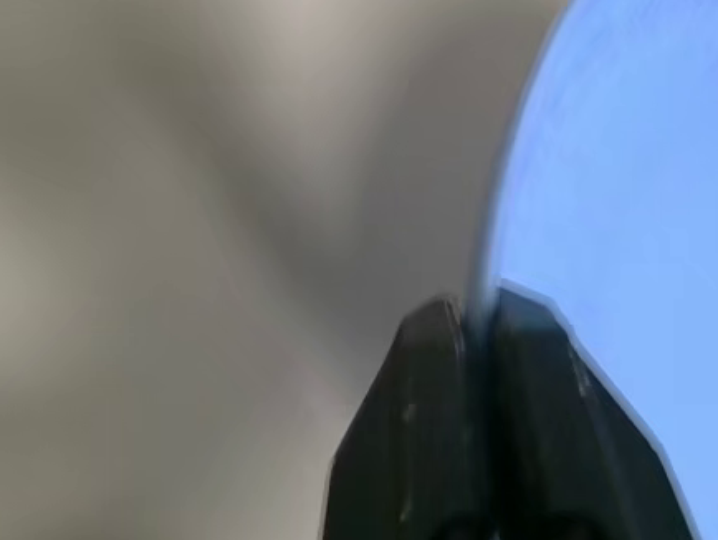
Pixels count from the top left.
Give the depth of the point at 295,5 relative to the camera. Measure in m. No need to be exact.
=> I'd say 0.17 meters.
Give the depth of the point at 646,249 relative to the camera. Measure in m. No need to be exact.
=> I'd say 0.13 meters.
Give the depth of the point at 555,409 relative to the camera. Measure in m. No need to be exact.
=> I'd say 0.07 meters.
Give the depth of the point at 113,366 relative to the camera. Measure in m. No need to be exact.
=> I'd say 0.12 meters.
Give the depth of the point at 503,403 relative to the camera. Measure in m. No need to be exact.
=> I'd say 0.07 meters.
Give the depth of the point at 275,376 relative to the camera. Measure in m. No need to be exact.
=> I'd say 0.15 meters.
